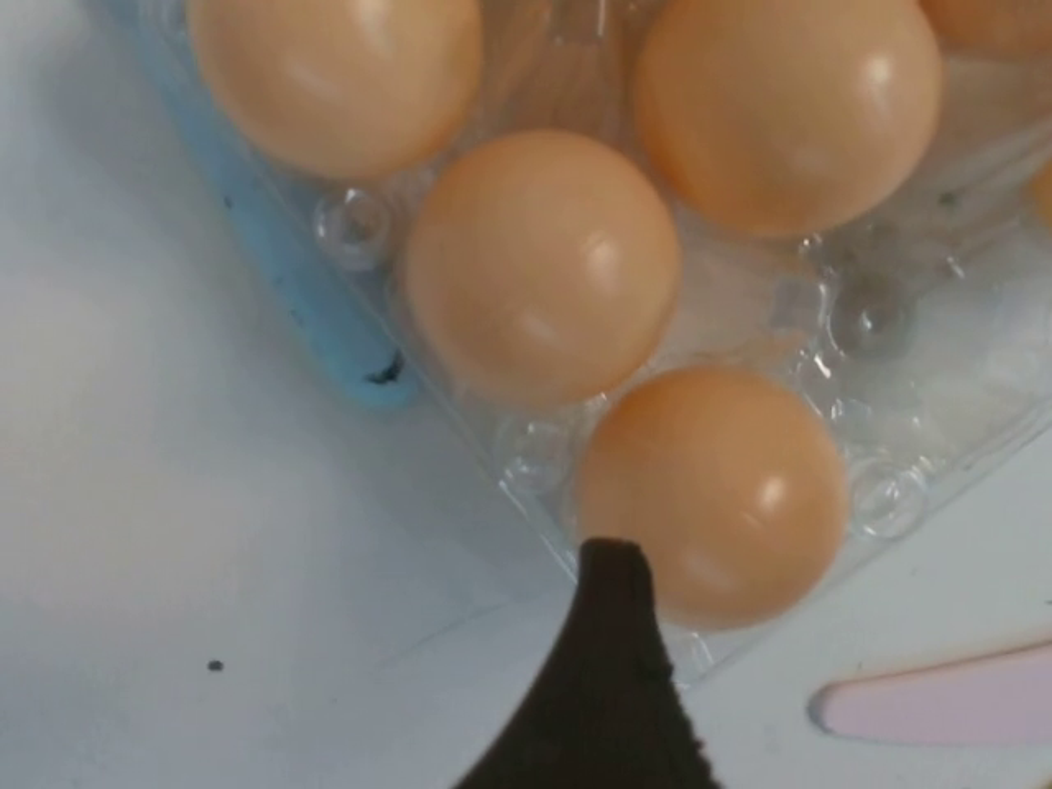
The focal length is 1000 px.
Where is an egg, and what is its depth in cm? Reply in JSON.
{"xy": [712, 495], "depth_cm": 14.8}
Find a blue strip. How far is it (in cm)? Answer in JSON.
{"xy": [304, 304], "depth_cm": 20.0}
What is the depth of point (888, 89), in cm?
14.2
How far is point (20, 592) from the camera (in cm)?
22.1
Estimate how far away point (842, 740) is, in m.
0.221
